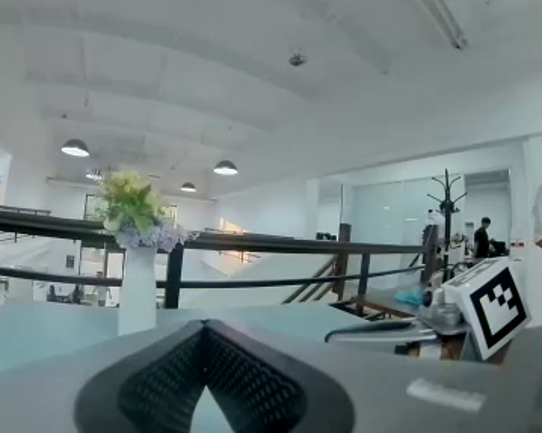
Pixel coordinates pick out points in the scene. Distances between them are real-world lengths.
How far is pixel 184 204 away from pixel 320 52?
5.038 metres

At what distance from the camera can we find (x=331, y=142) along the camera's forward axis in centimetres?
408.6

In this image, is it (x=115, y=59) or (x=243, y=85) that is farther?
(x=243, y=85)

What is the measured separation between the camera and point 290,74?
3.580 meters

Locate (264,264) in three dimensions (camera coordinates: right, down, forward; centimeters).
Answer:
(-6.8, 64.3, 305.2)

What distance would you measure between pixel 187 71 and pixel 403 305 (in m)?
4.205

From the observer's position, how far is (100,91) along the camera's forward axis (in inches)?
123.59

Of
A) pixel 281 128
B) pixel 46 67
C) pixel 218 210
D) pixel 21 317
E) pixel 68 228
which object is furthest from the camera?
pixel 218 210

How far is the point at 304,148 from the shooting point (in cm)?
460.4

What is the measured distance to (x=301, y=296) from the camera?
132.88 inches

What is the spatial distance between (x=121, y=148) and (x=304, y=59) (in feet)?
16.944

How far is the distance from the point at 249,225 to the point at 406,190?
3.687 meters

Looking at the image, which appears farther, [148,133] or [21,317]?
[148,133]

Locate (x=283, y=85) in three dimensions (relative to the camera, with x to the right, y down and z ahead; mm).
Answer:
(302, -2279, 3750)

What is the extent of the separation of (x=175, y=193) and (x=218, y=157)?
5.437 ft

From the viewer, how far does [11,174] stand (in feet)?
9.560

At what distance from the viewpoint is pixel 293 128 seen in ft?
15.906

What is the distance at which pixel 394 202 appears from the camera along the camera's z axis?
4837 millimetres

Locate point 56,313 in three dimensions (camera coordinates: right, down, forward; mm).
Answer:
(-579, 288, 427)

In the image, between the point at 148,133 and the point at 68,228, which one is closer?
the point at 68,228

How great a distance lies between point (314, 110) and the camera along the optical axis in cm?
435.9

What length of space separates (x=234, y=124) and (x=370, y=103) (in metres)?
2.901

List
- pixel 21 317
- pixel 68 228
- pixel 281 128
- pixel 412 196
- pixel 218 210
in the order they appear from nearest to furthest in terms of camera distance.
pixel 21 317 → pixel 68 228 → pixel 412 196 → pixel 281 128 → pixel 218 210
